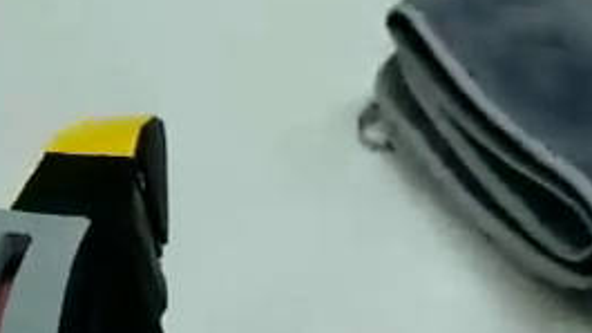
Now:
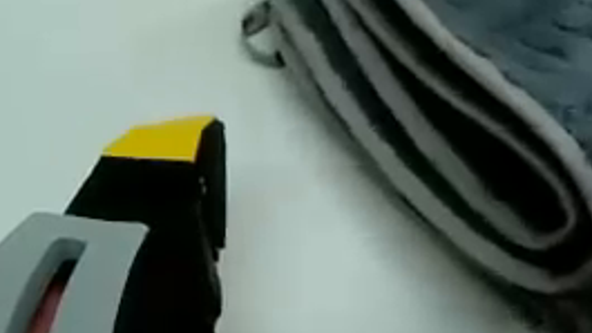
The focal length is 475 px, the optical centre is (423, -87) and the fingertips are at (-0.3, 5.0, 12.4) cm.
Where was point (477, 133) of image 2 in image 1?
[536, 188]
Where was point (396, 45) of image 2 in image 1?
[474, 130]
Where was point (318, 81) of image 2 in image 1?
[420, 159]
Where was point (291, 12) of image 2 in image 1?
[395, 110]
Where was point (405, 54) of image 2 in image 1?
[481, 136]
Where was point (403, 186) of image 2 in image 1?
[487, 227]
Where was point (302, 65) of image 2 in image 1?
[407, 148]
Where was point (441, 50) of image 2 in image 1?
[504, 132]
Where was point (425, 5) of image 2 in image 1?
[490, 101]
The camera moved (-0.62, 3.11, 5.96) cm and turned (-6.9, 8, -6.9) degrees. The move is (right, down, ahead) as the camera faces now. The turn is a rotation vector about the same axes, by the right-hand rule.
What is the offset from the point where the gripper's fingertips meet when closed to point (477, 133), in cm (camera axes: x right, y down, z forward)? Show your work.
Same point in image 1: (536, 188)
Lens distortion: too large to triangulate
Depth by eye ≈ 12.1 cm
Right of the camera ≈ 1.5 cm
Down from the camera ≈ 6.1 cm
Offset = (right, down, depth) - fingertips = (1.5, 6.1, 12.1) - (-0.3, 5.0, 12.4) = (1.8, 1.1, -0.3) cm
If I closed now, would that point be between the fingertips? maybe
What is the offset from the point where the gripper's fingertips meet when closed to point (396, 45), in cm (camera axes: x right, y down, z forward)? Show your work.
Same point in image 1: (474, 130)
Lens distortion: too large to triangulate
Depth by eye ≈ 13.7 cm
Right of the camera = (x - centre x) × depth / focal length = (396 - 423) × 13.7 / 475 = -0.8 cm
Down from the camera = (y - centre y) × depth / focal length = (45 - (-87)) × 13.7 / 475 = 3.8 cm
Offset = (right, down, depth) - fingertips = (-0.8, 3.8, 13.7) - (-0.3, 5.0, 12.4) = (-0.5, -1.2, 1.3) cm
If I closed now, would that point be between the fingertips? maybe
